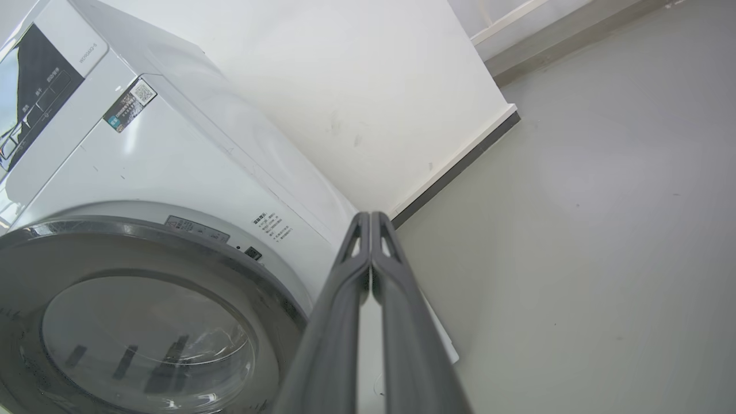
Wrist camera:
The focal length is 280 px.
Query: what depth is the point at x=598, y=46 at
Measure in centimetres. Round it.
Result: Somewhere near 103 cm.
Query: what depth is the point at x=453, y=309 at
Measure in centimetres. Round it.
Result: Somewhere near 70 cm.
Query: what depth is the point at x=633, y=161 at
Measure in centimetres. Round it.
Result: Somewhere near 63 cm.
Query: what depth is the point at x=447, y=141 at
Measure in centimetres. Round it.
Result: Somewhere near 102 cm.
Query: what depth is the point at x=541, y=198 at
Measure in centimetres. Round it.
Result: Somewhere near 75 cm.
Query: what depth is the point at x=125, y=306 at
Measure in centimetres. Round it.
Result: Somewhere near 42 cm.
